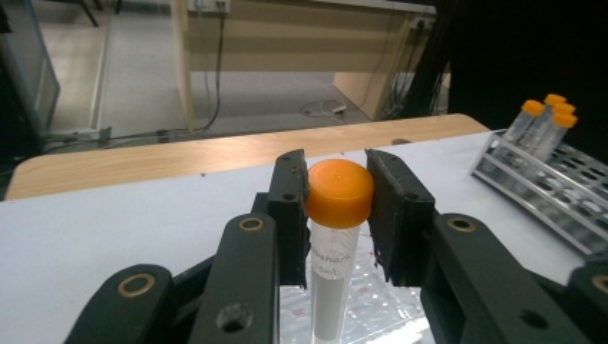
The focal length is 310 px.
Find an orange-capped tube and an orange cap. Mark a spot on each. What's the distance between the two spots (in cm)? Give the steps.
Orange-capped tube: at (340, 182), depth ≈ 9.2 cm
Orange cap: at (339, 204), depth ≈ 9.1 cm
Offset across the image ≈ 0.6 cm
Depth offset = 9.2 - 9.1 = 0.1 cm
Straight-line distance = √(offset across the image² + depth offset²) = √(0.6² + 0.1²) = 0.6 cm
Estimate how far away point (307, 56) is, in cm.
158.7
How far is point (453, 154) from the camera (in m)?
0.513
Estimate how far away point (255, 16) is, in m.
1.367
